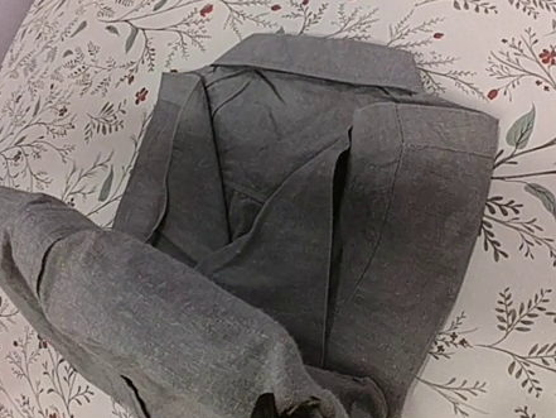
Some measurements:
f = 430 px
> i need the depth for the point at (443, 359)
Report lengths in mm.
217 millimeters
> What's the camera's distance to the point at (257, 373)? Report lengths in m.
0.097 meters
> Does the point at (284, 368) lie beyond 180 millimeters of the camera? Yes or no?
no
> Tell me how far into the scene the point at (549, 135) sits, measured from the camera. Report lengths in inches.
8.8 inches
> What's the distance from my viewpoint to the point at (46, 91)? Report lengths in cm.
47.3 centimeters
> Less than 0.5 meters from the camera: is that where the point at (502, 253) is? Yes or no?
yes
